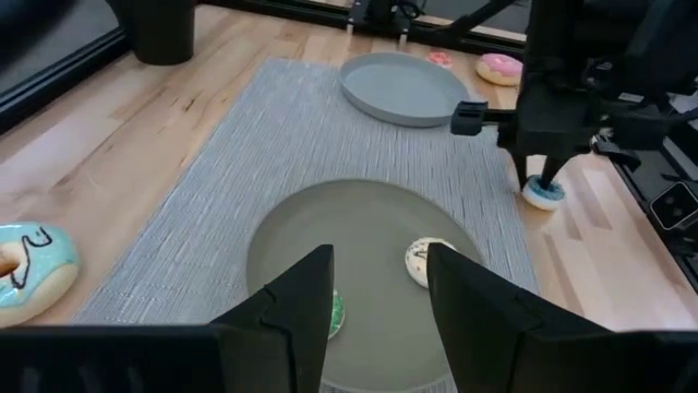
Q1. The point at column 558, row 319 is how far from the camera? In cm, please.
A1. roughly 6.2 cm

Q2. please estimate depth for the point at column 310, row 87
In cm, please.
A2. roughly 52.4 cm

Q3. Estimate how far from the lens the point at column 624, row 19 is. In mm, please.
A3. roughly 236 mm

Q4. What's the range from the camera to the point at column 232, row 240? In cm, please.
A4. roughly 31.4 cm

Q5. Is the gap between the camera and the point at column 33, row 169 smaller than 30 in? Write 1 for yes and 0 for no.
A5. 1

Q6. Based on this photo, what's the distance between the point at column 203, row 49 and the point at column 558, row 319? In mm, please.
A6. roughly 634 mm

